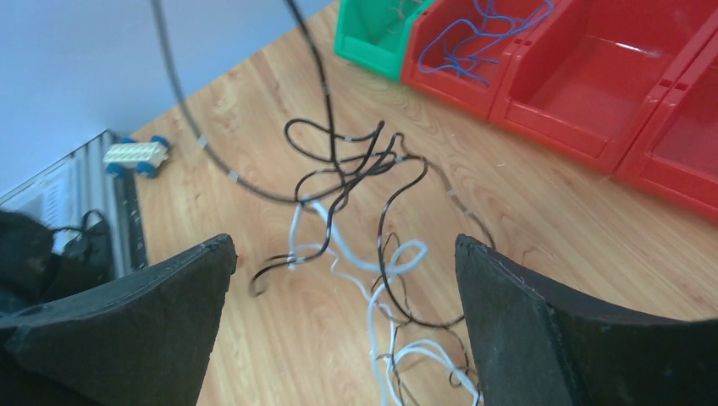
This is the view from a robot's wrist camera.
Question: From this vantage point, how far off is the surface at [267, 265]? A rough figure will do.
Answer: 403 millimetres.

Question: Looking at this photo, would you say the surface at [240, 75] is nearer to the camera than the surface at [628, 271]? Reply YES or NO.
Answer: NO.

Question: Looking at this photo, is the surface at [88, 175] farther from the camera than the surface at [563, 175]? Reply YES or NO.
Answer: YES.

